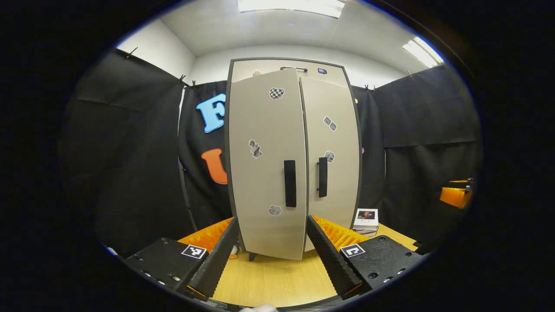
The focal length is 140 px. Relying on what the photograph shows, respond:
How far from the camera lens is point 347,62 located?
54.01 inches

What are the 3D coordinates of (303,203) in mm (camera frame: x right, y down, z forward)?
(85, 164, 405)

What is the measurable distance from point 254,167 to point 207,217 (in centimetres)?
102.4

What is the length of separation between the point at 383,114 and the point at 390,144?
358mm

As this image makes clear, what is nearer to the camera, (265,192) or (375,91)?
(265,192)

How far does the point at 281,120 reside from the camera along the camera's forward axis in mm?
403

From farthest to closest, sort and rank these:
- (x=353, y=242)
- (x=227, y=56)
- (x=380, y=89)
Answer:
(x=227, y=56)
(x=380, y=89)
(x=353, y=242)

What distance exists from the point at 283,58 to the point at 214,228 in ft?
2.329

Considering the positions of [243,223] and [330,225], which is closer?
[330,225]

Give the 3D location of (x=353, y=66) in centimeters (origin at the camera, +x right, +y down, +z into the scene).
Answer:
(113.3, -153.3, 137.8)

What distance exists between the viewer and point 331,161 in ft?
1.461

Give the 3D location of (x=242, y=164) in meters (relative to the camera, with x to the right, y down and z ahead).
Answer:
(-0.110, 0.027, 0.439)

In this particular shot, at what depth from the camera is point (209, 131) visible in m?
1.034

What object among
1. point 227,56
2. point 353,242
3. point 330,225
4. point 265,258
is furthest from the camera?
point 227,56

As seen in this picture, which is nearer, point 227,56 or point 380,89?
point 380,89

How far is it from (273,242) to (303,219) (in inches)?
6.74

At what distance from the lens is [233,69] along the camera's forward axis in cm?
45.7

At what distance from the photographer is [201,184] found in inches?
40.20

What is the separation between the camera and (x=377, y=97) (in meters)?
1.070

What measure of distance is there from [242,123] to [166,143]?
0.774m

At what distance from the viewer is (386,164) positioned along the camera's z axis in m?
1.070

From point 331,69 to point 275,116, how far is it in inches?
17.51

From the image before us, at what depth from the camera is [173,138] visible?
2.793 feet
